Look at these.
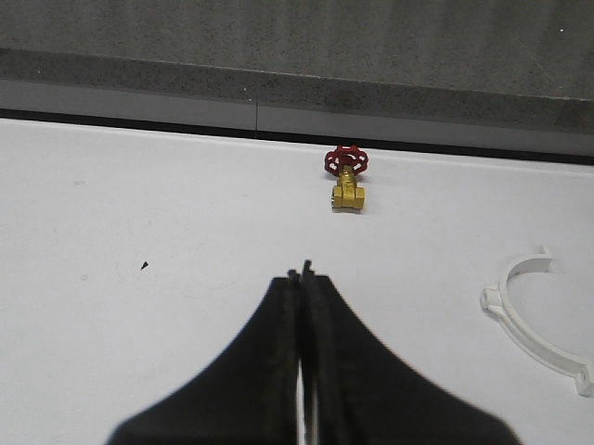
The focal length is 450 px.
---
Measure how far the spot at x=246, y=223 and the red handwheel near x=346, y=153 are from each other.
0.143 m.
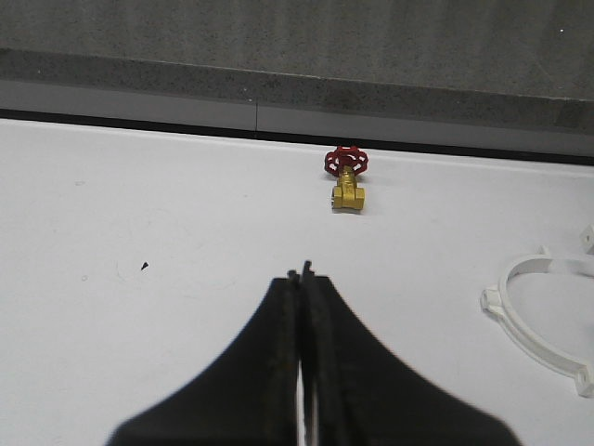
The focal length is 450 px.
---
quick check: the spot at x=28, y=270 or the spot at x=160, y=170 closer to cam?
The spot at x=28, y=270.
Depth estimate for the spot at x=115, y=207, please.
0.486 m.
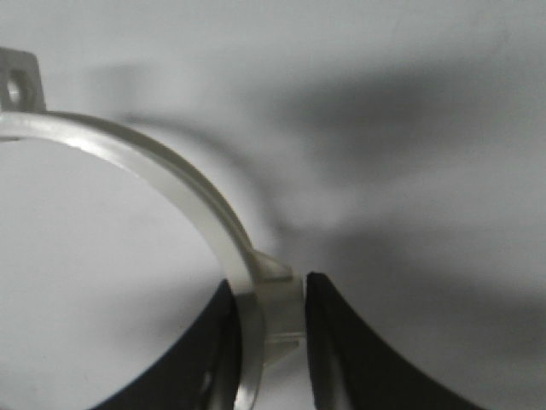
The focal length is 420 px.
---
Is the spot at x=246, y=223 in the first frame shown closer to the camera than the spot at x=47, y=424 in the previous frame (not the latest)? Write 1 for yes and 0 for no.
0
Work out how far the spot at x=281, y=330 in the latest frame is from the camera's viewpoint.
0.111 m.
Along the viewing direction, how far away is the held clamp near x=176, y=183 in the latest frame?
0.102 m.
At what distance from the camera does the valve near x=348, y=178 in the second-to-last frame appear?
0.517 m.
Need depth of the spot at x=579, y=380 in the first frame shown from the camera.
0.368 m.
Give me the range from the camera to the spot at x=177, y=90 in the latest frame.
0.145 m.
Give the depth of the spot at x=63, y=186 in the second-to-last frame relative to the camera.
0.505 m.
